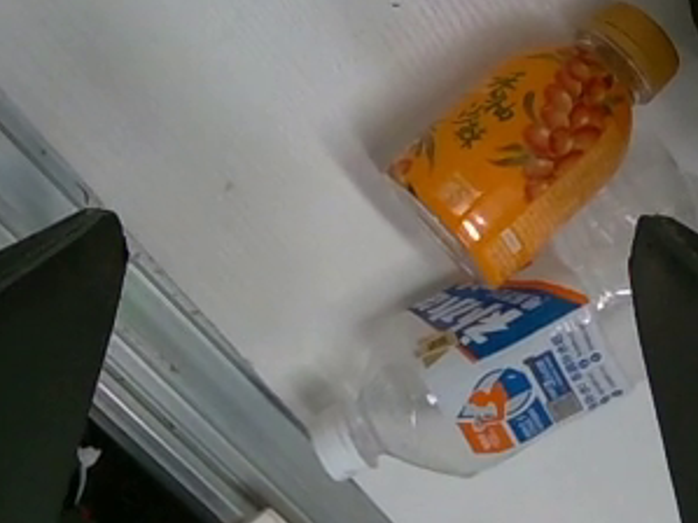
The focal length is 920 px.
[request] To put the orange bottle @ (524, 150) at the plastic bottle @ (486, 367), which way in the frame must it move? Answer with up or down.
[reply] Down
[request] Based on the image, is the orange bottle @ (524, 150) less than 0.03 m across?
[reply] No
[request] To get the orange bottle @ (524, 150) to the horizontal middle of the wrist-camera image, which way does it need to be moved sideways?
[reply] Left
